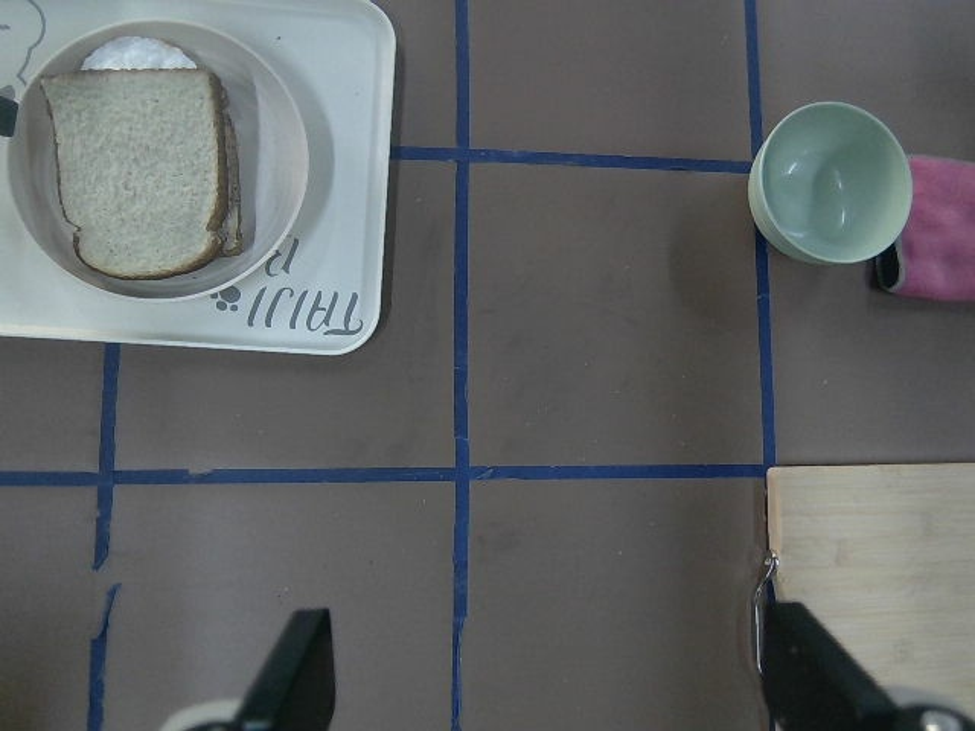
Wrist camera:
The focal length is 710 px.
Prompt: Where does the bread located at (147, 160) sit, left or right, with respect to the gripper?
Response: Left.

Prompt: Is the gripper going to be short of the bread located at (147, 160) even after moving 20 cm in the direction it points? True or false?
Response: True.

